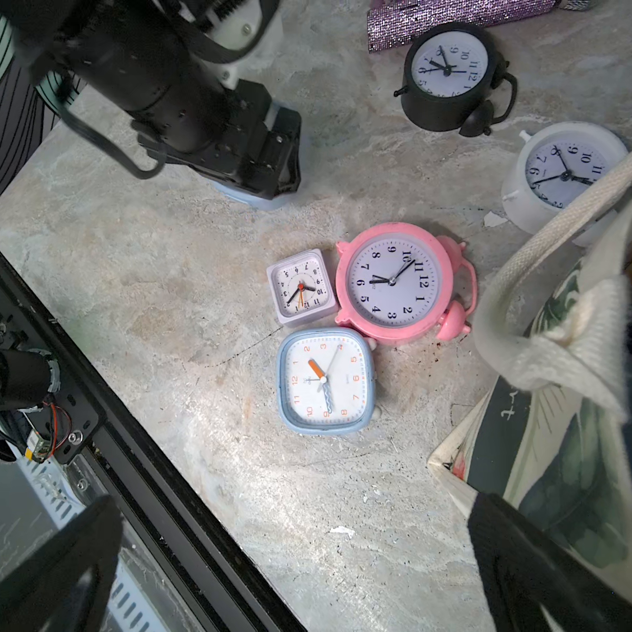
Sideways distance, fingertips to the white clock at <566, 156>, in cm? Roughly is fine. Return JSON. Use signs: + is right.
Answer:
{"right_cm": 25}
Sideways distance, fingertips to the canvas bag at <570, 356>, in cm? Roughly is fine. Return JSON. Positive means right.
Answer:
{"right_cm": 8}
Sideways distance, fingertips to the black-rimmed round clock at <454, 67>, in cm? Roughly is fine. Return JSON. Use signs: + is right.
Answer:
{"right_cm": 16}
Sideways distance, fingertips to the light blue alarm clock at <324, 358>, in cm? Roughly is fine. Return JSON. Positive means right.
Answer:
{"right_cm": 3}
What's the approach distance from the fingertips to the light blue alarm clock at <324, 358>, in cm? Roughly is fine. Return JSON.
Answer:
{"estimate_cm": 23}
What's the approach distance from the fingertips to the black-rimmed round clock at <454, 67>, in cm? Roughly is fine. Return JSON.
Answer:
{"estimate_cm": 36}
